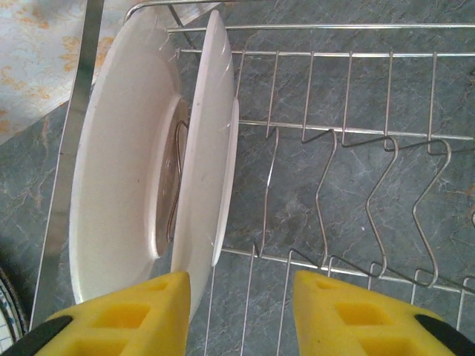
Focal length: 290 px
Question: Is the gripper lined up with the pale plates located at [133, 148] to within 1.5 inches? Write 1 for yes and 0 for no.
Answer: 0

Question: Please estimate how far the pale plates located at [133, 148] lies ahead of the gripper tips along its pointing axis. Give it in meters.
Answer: 0.051

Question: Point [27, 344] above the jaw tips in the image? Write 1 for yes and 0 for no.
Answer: 0

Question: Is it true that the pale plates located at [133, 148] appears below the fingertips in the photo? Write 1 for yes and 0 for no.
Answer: 0

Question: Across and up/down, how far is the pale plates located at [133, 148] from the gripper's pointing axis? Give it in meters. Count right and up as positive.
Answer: -0.047, 0.027

